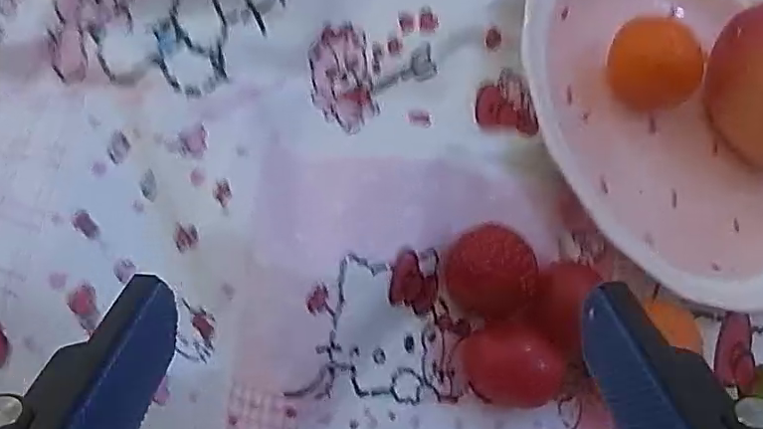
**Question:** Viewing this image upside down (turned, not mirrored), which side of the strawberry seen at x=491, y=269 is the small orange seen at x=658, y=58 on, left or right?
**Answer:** Left

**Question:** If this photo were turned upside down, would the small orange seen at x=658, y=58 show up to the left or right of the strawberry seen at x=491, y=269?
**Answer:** Left

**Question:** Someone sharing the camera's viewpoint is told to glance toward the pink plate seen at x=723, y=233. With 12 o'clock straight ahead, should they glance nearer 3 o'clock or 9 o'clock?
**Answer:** 3 o'clock

